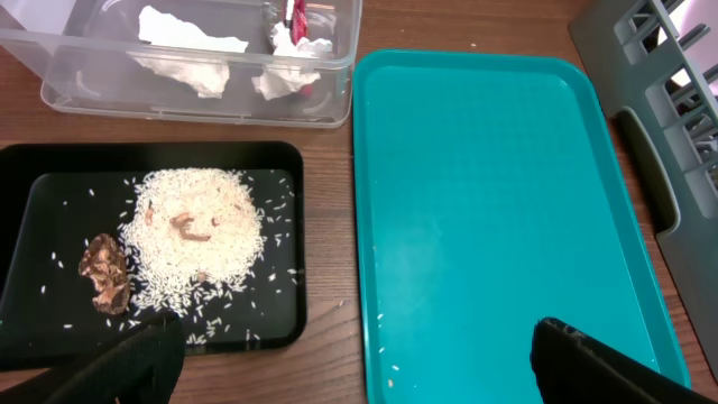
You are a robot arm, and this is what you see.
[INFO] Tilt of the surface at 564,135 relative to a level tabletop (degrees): 0°
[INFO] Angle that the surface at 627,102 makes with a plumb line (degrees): 5°
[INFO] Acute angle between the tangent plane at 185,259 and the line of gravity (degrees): 88°
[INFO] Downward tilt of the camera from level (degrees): 68°
